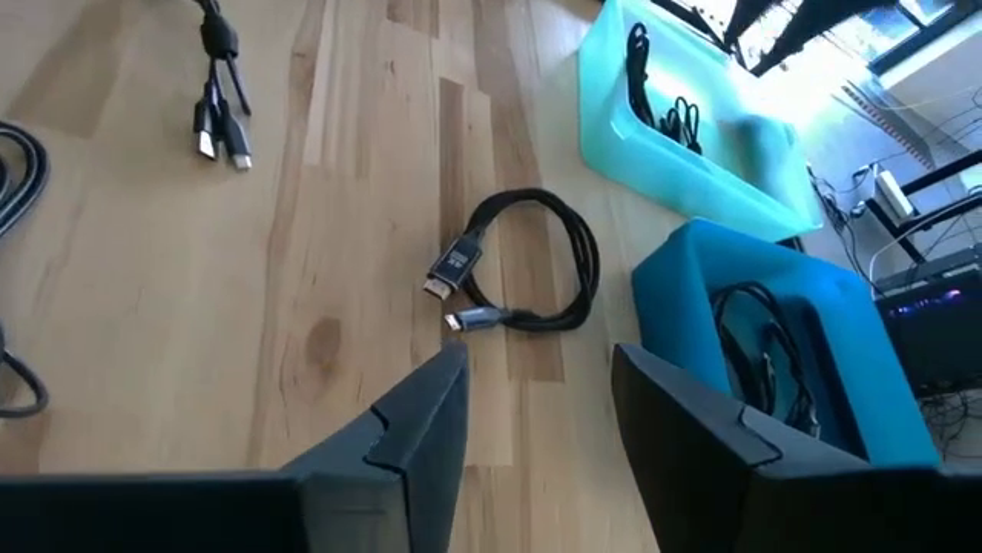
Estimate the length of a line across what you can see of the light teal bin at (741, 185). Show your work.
Actual size ≈ 27.6 cm
Edge pixels: (578, 60), (815, 200)
Size in pixels = √((815 − 578)² + (200 − 60)²) = 275 px
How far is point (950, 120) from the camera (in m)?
3.912
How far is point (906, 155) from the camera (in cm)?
380.5
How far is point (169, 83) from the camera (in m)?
0.267
